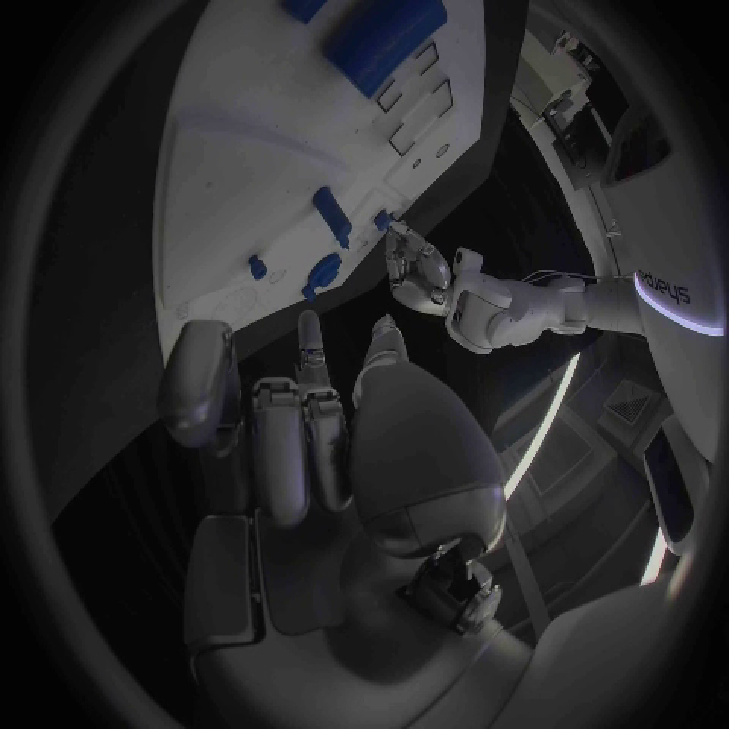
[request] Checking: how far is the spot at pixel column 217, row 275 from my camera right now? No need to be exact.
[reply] ~6 in.
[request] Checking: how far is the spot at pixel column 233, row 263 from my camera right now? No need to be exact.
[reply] ~6 in.
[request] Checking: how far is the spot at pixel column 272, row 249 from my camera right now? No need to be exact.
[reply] ~7 in.
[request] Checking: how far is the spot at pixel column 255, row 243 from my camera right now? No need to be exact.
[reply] ~6 in.
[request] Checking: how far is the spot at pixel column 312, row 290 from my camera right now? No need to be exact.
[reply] ~15 in.
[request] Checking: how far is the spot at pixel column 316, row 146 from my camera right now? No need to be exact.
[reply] ~5 in.
